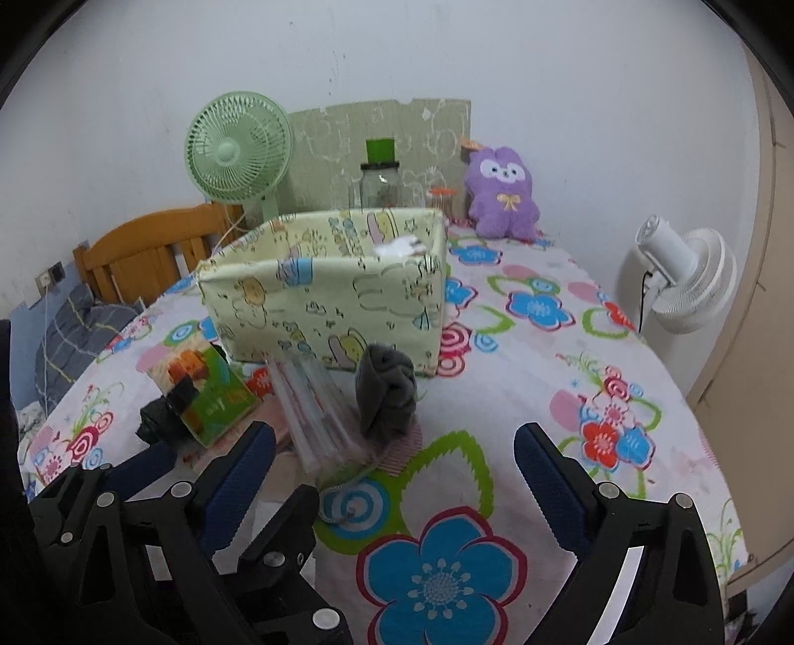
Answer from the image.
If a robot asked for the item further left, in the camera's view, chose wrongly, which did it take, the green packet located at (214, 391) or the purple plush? the purple plush
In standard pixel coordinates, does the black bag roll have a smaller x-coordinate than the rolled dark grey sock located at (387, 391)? yes
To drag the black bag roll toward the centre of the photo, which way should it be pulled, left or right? right
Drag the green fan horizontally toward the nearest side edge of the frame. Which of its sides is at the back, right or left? right
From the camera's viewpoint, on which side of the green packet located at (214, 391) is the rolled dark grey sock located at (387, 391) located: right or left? right
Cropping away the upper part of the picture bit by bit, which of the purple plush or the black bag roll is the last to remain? the black bag roll
